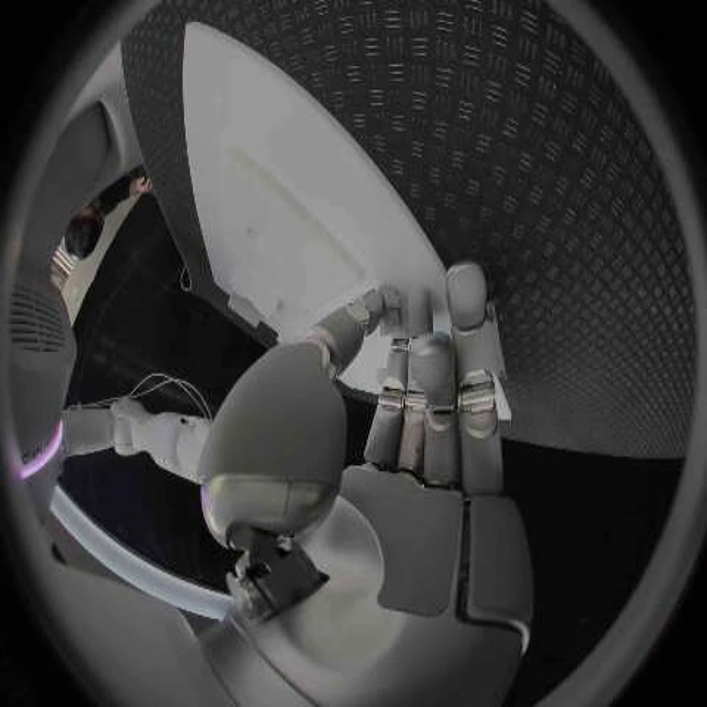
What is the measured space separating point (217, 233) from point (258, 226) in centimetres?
8.7

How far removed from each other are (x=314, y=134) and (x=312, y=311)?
15.6cm

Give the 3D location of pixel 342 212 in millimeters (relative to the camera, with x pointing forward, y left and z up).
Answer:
(104, 8, 66)

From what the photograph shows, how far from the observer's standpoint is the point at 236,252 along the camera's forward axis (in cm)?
19.0

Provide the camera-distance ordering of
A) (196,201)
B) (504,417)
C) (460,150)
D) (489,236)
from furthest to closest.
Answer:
(504,417) → (196,201) → (489,236) → (460,150)

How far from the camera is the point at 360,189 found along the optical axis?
0.291 feet

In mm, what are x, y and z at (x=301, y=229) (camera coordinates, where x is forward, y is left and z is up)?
(121, 37, 68)

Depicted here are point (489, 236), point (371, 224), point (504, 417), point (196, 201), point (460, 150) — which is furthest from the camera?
point (504, 417)

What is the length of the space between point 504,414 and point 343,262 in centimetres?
23.3

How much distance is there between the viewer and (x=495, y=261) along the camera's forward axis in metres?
0.08

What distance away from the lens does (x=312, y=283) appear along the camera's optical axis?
0.554ft

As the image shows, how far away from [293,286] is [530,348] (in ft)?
0.70

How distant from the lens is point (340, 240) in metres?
0.12

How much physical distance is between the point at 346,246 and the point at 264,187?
0.07 m

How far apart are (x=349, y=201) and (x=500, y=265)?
8.6 cm

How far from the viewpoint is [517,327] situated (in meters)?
0.11

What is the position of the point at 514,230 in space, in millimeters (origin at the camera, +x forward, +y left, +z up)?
(67, -74, 46)

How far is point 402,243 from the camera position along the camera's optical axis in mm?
104

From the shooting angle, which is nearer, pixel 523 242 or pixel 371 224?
pixel 523 242

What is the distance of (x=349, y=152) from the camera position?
75 millimetres

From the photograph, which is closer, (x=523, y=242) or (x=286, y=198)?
(x=523, y=242)

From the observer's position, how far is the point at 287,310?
260mm

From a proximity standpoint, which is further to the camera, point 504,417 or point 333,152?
point 504,417
